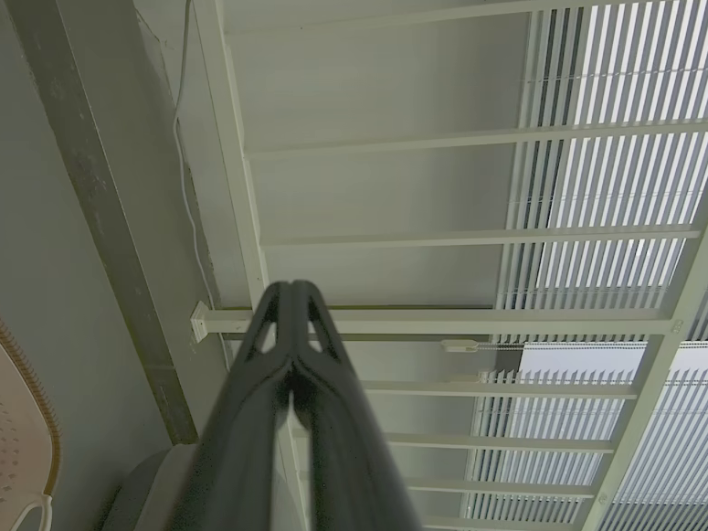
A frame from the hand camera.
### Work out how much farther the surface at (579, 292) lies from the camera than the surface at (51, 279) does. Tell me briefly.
427 mm farther.

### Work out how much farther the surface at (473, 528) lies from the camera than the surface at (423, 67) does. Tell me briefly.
383 mm farther.

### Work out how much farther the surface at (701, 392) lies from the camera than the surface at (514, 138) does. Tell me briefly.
402 mm farther.

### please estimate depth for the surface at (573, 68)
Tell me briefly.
That's 798 mm.

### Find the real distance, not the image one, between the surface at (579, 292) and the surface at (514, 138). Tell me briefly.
My estimate is 428 mm.

